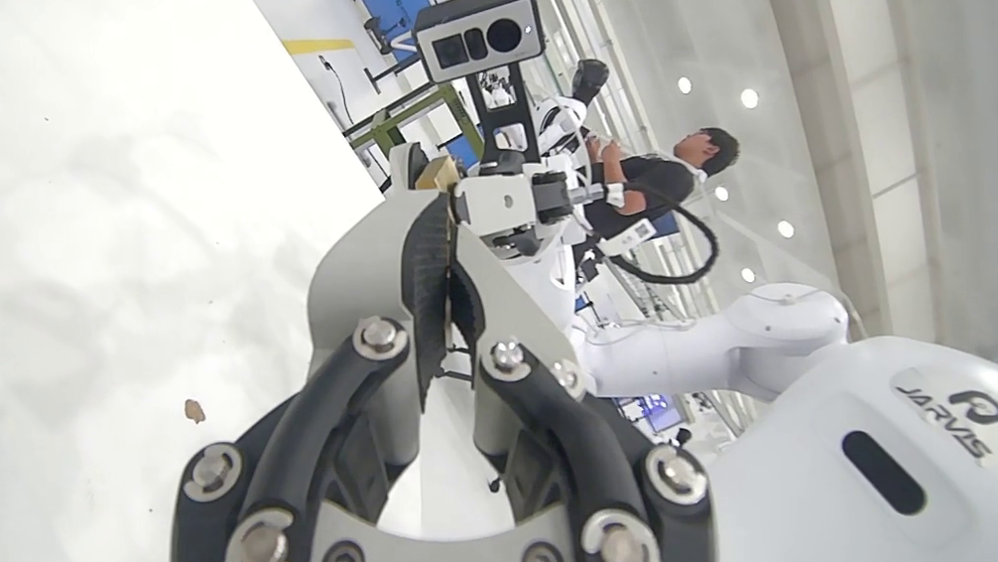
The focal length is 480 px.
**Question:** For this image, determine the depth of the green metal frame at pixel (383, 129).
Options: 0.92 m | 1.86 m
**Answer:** 1.86 m

